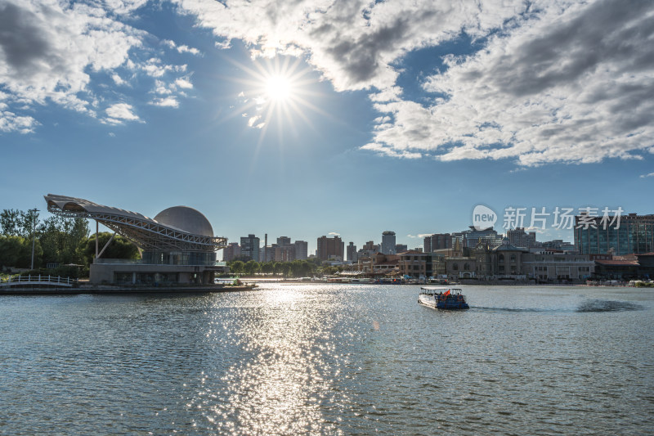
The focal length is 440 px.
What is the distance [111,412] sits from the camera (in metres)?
21.9

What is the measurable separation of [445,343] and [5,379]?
3343cm

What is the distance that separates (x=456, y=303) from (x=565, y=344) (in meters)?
35.3

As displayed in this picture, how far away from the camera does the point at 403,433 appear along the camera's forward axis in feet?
63.9

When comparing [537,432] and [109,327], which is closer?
[537,432]

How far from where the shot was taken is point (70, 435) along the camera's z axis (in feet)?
62.8

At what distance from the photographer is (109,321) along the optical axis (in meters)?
53.6

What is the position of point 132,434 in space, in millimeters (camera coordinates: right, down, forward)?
(-8398, 9370, 19219)

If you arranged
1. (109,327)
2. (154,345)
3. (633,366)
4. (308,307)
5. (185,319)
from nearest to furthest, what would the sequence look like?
(633,366), (154,345), (109,327), (185,319), (308,307)

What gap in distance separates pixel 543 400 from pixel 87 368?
1134 inches

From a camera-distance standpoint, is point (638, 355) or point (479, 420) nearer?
point (479, 420)

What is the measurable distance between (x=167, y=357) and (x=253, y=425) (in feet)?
55.3

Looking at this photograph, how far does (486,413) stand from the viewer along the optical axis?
22031mm

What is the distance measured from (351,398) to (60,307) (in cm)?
5914

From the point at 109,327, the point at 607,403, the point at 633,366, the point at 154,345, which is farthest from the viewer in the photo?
the point at 109,327

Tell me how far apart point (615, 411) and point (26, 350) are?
4104 cm

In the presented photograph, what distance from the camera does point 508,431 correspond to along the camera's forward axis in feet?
64.7

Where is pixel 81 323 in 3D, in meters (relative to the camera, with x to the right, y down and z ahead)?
(-28.11, 12.07, 50.84)

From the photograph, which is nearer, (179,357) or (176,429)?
(176,429)

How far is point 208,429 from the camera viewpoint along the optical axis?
19875 millimetres

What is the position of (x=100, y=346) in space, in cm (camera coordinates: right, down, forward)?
(-1930, 1096, 3794)

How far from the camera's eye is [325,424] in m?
20.6

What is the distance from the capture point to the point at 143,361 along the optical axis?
1280 inches
